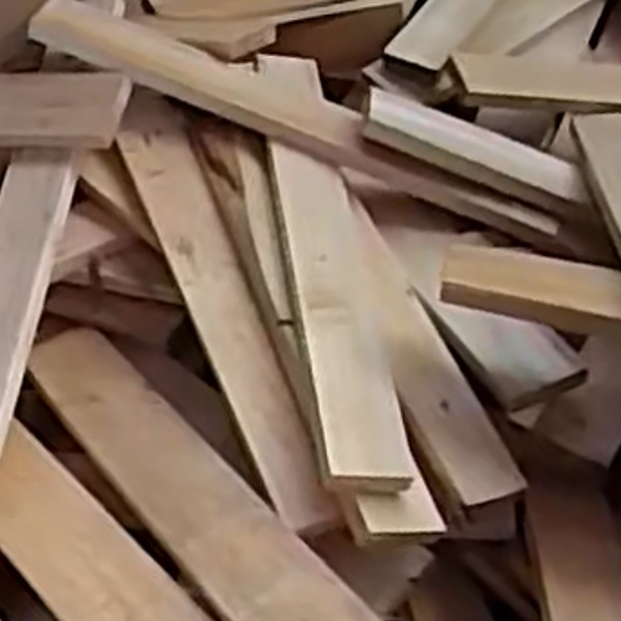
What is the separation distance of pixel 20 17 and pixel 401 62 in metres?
0.42

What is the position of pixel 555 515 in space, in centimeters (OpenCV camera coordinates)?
(18.5, 15.5, 88.2)

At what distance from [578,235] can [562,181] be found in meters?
0.06

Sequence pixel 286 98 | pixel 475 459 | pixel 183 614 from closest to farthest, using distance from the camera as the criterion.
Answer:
pixel 183 614 → pixel 475 459 → pixel 286 98

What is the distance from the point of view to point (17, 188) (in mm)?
1046

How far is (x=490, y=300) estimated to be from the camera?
0.83 m

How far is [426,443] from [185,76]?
438 millimetres

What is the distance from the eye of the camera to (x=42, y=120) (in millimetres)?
1061

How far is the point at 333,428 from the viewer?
81.7 cm

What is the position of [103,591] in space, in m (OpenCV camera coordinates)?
(-0.146, 0.198, 0.804)

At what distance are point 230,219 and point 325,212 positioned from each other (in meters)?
0.09

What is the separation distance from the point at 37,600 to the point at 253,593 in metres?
0.16

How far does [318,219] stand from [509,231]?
0.19m

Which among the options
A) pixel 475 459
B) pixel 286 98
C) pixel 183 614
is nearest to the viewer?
pixel 183 614

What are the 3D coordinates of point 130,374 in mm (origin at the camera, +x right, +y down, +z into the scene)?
(-160, 57, 1006)

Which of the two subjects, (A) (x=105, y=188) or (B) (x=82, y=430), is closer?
(B) (x=82, y=430)

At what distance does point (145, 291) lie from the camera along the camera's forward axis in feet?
3.45

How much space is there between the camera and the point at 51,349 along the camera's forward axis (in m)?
1.04

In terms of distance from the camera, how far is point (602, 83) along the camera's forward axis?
124.4 centimetres

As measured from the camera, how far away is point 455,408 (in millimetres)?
901

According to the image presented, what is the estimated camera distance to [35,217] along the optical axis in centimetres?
100.6

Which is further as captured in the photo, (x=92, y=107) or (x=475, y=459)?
(x=92, y=107)

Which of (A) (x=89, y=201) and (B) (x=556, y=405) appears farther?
(A) (x=89, y=201)
